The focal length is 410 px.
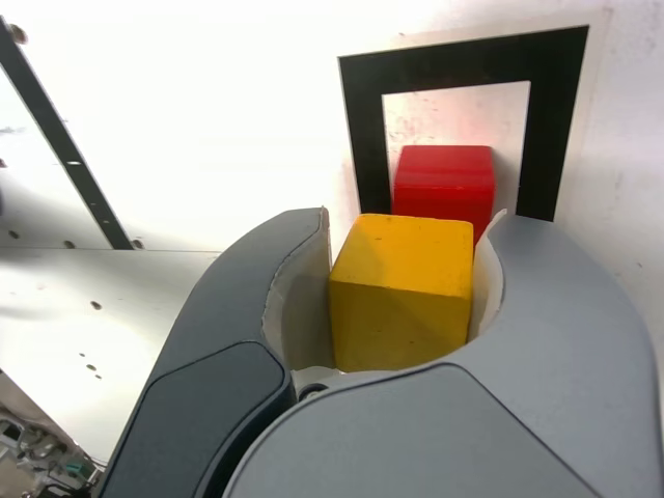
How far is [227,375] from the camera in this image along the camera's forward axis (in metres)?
0.069

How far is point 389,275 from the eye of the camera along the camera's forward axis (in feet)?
0.370

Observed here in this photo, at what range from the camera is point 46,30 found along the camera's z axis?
203 mm

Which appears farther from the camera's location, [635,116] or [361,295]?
[635,116]

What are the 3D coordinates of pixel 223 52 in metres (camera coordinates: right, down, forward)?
(-0.049, -0.092, 0.188)

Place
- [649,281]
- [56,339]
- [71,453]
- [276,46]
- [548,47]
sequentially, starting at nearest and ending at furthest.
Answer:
[548,47] → [276,46] → [649,281] → [56,339] → [71,453]

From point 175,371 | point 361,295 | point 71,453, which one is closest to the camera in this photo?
point 175,371

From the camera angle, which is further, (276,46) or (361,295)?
(276,46)

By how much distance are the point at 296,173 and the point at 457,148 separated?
0.275ft

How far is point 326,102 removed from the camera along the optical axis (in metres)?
0.191

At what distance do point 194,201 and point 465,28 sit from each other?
17.4 centimetres

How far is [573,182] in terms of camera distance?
0.611ft

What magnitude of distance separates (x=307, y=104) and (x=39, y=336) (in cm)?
39.0

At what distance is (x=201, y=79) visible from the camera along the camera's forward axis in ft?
0.653

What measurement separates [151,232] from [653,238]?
0.289 m

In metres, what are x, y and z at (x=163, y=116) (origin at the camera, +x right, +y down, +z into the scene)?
(-0.089, -0.072, 0.217)

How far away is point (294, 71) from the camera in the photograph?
0.609ft

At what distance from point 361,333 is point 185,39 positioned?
0.162 meters

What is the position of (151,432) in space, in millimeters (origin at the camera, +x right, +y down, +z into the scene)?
(-27, 28, 62)

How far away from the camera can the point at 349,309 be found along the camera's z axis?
0.115 m

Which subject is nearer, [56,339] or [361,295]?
[361,295]

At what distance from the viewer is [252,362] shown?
0.071 m

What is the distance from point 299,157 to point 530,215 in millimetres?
121
